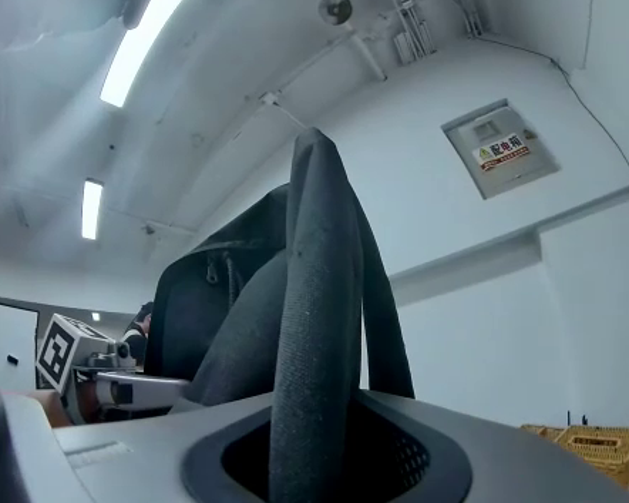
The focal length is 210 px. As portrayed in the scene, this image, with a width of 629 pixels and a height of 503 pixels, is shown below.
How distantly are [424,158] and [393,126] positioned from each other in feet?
1.238

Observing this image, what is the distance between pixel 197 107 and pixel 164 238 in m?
2.017

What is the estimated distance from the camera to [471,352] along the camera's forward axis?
31.99 inches

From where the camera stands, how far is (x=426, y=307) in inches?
40.68

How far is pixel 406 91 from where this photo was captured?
129.9 cm

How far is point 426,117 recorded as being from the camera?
115.8cm

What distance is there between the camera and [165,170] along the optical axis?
2202 millimetres

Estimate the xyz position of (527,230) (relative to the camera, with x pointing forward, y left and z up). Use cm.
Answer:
(71.6, -95.6, 13.4)

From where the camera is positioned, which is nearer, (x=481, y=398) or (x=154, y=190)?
(x=481, y=398)

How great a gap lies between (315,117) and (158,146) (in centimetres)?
161.2

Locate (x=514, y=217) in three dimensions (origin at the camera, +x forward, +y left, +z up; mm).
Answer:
(736, -885, 186)

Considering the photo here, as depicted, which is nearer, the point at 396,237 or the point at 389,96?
the point at 396,237

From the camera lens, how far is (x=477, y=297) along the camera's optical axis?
0.875 m

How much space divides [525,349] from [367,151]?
1.469m

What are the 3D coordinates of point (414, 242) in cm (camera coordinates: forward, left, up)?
(102.9, -51.0, 5.3)

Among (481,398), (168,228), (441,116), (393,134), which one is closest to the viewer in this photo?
(481,398)

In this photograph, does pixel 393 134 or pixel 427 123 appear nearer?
pixel 427 123

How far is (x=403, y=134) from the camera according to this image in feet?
4.057

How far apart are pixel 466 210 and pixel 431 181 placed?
252mm

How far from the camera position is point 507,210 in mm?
764

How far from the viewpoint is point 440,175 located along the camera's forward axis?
1026 millimetres

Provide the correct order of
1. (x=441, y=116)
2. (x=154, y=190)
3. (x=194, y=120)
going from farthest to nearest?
(x=154, y=190), (x=194, y=120), (x=441, y=116)

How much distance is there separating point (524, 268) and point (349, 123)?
1525 mm
